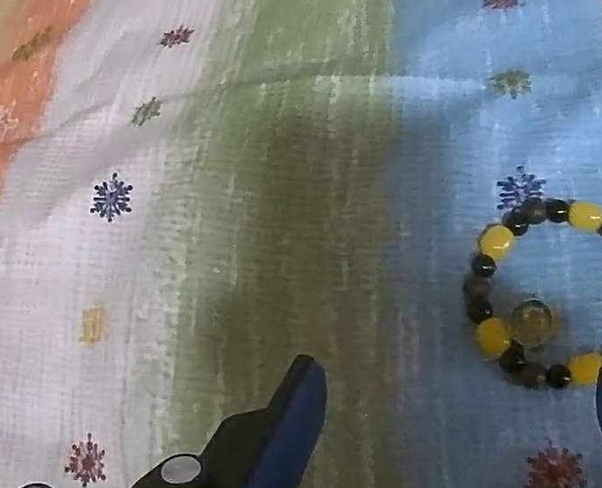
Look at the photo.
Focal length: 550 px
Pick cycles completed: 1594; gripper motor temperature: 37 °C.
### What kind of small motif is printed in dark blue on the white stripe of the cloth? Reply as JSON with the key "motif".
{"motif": "snowflake-like starburst"}

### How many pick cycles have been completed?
1594 pick cycles have been completed.

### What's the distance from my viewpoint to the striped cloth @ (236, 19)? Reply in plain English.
Around 0.292 m.

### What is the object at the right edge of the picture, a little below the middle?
It is a beaded bracelet.

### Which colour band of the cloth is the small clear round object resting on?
The small clear round object is resting on the blue band of the cloth.

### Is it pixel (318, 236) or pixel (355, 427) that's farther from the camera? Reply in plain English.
That's pixel (318, 236).

